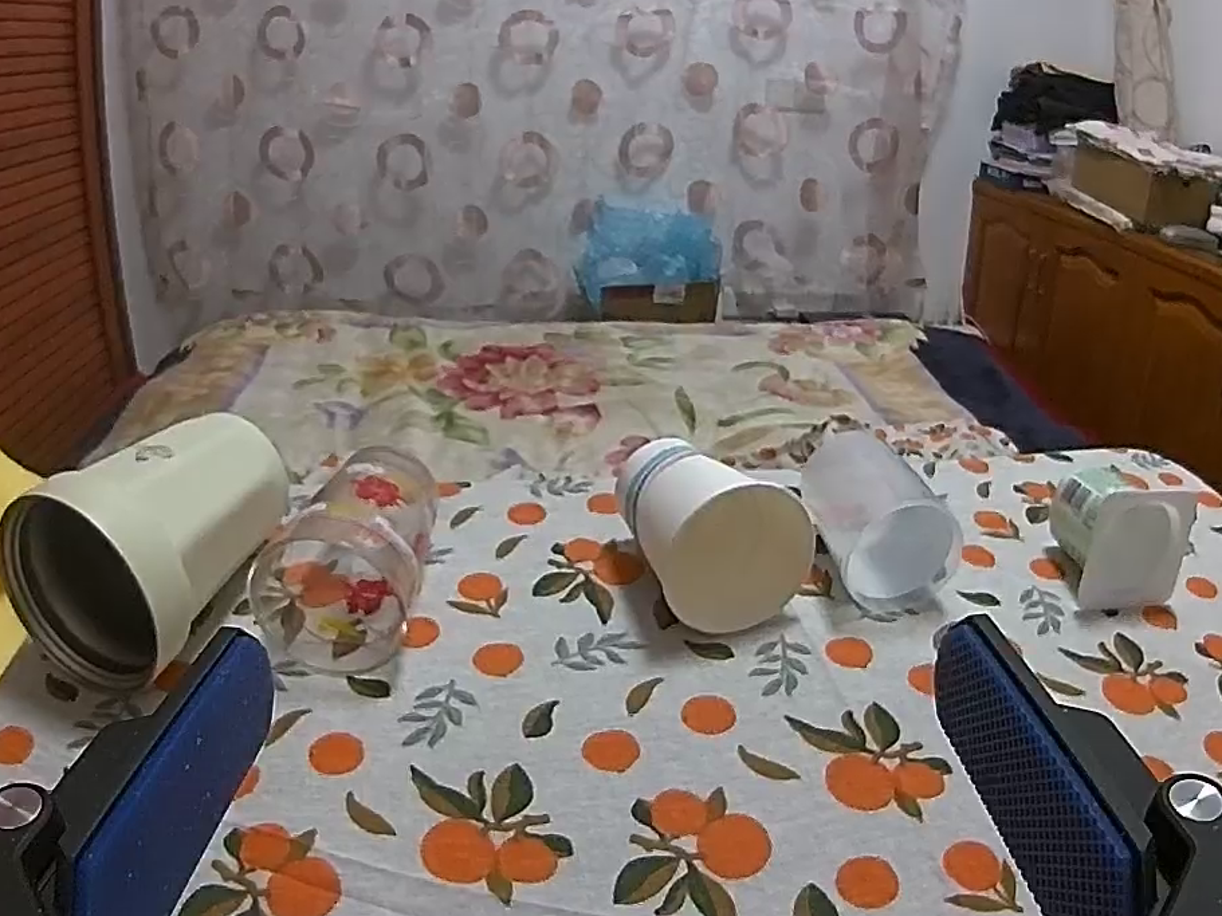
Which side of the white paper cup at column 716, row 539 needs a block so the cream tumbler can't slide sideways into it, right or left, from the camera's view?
left

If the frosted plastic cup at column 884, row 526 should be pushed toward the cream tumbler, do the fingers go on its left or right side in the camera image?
right

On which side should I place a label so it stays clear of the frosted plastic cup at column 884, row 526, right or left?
left

